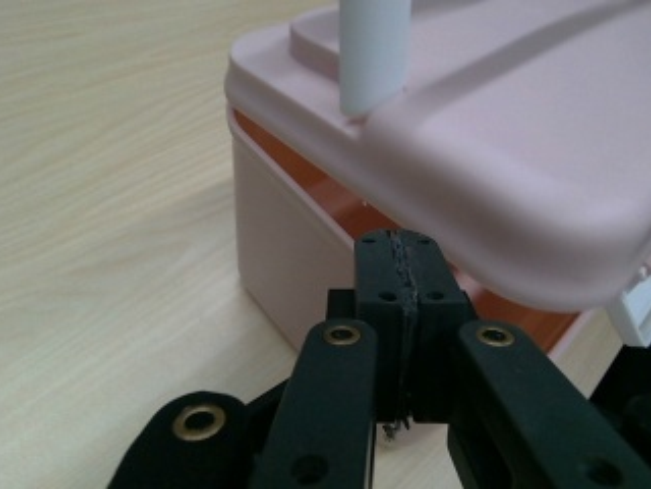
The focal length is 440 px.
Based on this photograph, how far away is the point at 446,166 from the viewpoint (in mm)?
115

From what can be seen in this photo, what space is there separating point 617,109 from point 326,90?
92 millimetres

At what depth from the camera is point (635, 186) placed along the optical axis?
0.106 metres

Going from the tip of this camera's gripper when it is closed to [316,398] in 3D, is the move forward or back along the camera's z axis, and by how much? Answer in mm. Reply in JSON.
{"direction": "back", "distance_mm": 51}

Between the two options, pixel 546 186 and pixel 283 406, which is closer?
pixel 283 406

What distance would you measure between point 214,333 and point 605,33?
23.6 centimetres

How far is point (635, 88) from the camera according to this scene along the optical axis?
0.139 m

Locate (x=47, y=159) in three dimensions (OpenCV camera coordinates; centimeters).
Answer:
(-18.9, -5.8, 31.2)

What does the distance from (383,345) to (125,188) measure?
275 millimetres

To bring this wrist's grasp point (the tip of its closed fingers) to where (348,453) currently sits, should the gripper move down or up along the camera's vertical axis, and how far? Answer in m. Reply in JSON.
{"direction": "down", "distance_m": 0.022}

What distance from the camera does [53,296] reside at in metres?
0.256

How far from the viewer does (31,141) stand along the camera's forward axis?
0.320m

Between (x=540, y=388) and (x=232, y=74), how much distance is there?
0.492ft

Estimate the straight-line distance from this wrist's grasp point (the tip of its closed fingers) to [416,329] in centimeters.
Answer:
3.3

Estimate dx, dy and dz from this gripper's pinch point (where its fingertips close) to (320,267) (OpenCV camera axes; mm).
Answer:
(-19, 8, 71)

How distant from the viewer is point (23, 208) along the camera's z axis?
0.940 feet

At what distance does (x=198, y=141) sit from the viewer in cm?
34.5

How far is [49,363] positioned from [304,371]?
223 mm

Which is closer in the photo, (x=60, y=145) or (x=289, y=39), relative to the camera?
(x=289, y=39)

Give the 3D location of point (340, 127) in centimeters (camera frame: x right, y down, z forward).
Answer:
(0.5, -3.6, 13.7)

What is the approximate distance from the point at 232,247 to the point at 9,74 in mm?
237

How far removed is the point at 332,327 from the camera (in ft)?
0.249

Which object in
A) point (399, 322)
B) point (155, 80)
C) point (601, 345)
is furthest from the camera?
point (155, 80)

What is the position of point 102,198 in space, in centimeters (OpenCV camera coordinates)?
(-14.6, -3.0, 29.9)

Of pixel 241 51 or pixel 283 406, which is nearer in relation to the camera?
pixel 283 406

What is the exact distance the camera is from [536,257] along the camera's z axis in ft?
0.347

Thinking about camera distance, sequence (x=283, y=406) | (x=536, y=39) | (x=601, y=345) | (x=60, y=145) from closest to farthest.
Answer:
1. (x=283, y=406)
2. (x=536, y=39)
3. (x=601, y=345)
4. (x=60, y=145)
